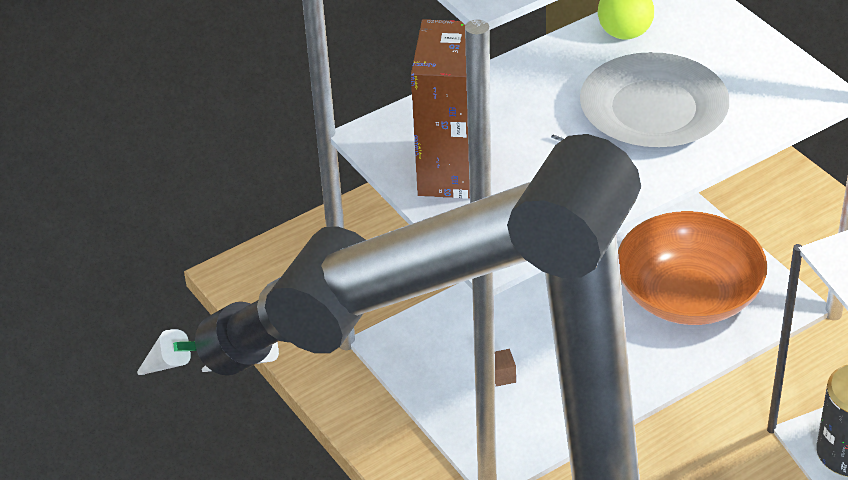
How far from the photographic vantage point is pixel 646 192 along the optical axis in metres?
1.815

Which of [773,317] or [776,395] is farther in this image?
[773,317]

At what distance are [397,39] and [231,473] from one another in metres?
1.221

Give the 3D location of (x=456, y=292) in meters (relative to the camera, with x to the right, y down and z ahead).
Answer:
(0.039, 0.063, 2.170)

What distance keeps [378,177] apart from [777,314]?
22.07 inches

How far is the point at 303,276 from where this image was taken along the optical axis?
152.1cm

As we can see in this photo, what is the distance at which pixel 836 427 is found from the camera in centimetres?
190.6

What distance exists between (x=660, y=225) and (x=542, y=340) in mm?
213

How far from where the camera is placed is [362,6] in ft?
13.157

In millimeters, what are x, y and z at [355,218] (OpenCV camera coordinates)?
(-87, -27, 2284)

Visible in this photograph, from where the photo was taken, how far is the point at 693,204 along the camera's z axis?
7.433 feet

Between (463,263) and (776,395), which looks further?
(776,395)

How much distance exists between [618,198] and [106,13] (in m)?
2.851

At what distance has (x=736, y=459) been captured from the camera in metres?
1.981

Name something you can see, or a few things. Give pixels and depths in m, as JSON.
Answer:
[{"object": "bowl", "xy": [692, 267], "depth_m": 2.179}, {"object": "plate", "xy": [654, 99], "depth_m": 1.913}]

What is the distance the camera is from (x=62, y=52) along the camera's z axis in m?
3.932

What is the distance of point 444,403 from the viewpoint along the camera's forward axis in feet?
6.707

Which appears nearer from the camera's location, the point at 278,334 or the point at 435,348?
the point at 278,334
